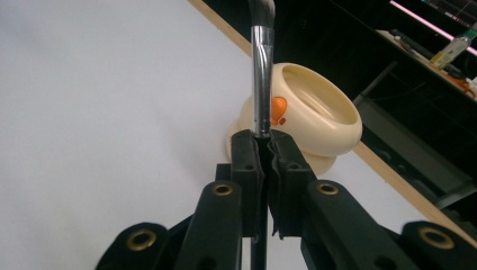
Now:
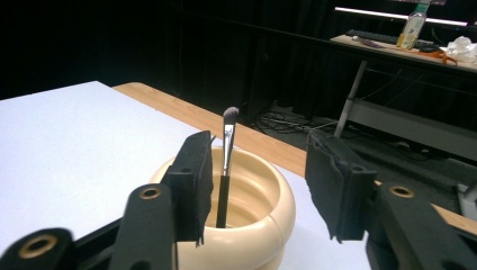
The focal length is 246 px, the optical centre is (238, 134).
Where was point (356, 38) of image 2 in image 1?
[397, 39]
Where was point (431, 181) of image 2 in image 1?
hidden
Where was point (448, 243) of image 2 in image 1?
on the gripper
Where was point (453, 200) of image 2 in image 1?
hidden
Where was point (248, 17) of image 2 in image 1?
out of view
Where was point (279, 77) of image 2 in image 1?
[305, 48]
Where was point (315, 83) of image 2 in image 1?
[335, 68]
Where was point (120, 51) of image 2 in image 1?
out of view
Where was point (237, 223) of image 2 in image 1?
hidden
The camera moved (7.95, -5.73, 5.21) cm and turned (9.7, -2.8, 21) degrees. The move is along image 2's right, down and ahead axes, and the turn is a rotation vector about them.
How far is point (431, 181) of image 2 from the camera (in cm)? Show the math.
Same point in image 1: hidden, so can't triangulate
Depth by eye ~ 153.7 cm
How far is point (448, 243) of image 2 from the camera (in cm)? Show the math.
Same point in image 1: it moves with the camera, so can't triangulate
Depth by eye ~ 4.8 cm
